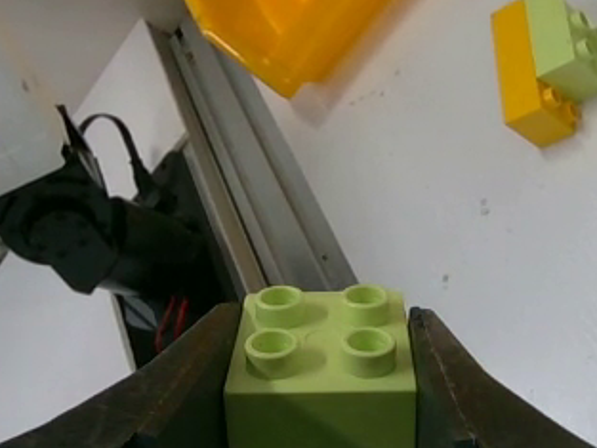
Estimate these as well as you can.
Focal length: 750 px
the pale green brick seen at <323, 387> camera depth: 119mm.
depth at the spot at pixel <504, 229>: 352mm.
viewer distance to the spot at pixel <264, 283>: 492mm.
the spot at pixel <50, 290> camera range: 705mm.
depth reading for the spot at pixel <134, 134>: 664mm.
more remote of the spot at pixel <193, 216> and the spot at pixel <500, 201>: The spot at pixel <193, 216>.
